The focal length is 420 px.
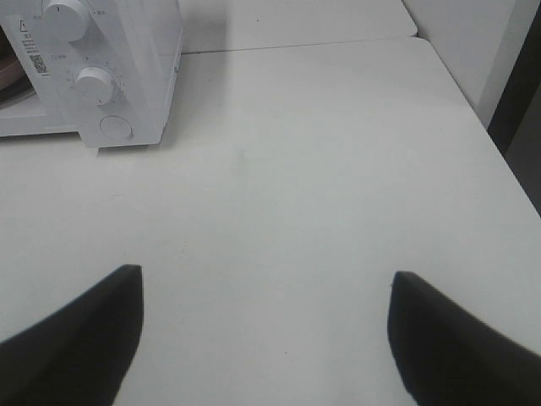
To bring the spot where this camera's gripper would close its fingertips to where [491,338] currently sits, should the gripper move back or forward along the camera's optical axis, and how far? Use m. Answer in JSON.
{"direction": "back", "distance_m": 0.036}

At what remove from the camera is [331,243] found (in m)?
0.424

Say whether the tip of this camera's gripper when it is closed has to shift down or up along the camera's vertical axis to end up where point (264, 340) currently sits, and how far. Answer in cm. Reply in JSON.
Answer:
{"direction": "down", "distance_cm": 9.0}

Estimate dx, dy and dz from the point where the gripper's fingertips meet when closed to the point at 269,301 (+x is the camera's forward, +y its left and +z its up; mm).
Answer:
(267, 6, -65)

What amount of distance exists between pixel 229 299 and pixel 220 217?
0.323ft

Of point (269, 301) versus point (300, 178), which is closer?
point (269, 301)

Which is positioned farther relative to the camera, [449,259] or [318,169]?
[318,169]

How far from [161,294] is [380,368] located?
7.97 inches

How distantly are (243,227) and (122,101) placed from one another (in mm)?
200

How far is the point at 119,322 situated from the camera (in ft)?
0.313

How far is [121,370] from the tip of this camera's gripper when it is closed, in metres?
0.043

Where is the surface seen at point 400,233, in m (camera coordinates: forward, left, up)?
(0.428, -0.131, -0.046)

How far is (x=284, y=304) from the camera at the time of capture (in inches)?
14.96

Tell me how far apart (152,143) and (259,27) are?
349mm

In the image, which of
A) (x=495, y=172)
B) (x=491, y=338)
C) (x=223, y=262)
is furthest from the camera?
(x=495, y=172)

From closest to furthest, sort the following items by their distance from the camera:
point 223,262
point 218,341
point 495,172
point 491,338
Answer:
1. point 491,338
2. point 218,341
3. point 223,262
4. point 495,172

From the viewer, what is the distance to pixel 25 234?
455 millimetres

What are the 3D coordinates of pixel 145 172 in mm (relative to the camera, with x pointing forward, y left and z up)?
(511, 151, 17)

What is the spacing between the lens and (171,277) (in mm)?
407

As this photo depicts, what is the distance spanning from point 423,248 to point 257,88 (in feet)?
1.108

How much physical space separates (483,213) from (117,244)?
379mm

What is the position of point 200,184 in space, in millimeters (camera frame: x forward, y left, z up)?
(492, 82, 3)

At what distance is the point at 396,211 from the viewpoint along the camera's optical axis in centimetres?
44.7

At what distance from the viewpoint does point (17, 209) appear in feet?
1.579

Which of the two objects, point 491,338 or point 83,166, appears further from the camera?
point 83,166

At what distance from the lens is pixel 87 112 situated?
1.596ft

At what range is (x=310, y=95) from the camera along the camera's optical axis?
1.983 ft
